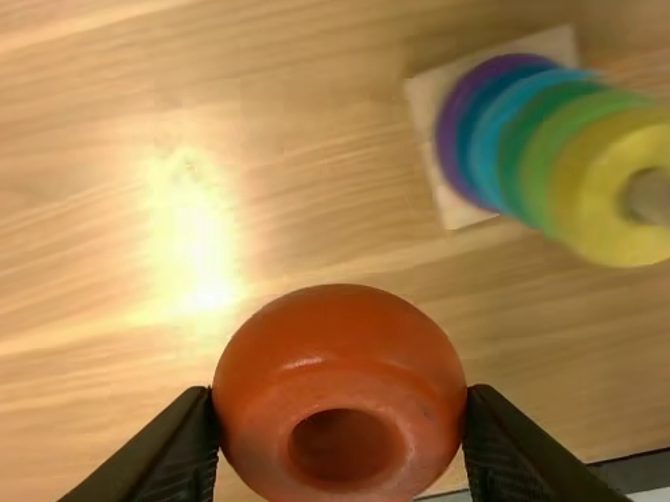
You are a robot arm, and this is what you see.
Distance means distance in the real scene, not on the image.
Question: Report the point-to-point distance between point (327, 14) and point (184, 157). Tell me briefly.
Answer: About 10.6 centimeters, straight-line.

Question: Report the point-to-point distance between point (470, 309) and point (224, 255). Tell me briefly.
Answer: About 15.1 centimeters, straight-line.

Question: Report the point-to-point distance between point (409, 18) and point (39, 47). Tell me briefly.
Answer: About 18.8 centimeters, straight-line.

